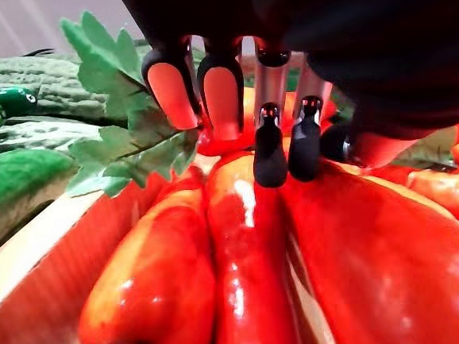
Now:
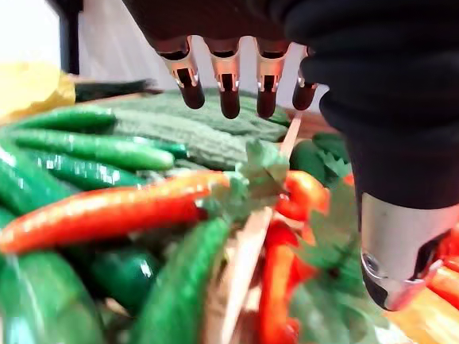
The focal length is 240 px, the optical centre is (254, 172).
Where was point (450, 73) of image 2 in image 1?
on the gripper
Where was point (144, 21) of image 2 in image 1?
on the gripper
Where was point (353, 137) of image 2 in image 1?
on the gripper
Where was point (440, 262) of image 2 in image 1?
moved
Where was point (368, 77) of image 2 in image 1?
on the gripper
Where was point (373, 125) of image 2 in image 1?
on the gripper
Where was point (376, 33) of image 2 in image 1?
on the gripper
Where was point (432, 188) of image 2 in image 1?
on the gripper
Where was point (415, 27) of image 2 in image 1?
on the gripper
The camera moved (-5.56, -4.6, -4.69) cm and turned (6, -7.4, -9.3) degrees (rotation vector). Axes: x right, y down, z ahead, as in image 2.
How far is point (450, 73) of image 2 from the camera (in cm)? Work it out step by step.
Match in image 1: it moves with the camera, so can't triangulate
Estimated depth ~ 4.5 cm
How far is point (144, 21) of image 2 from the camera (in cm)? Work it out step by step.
Match in image 1: it moves with the camera, so can't triangulate
Estimated depth ~ 8.4 cm
